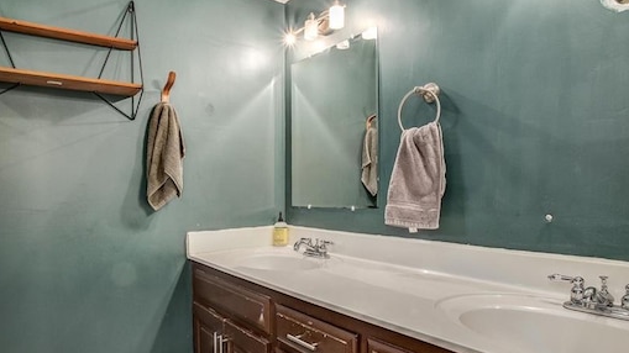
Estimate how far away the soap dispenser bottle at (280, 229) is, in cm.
226.2
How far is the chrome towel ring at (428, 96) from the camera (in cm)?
153.5
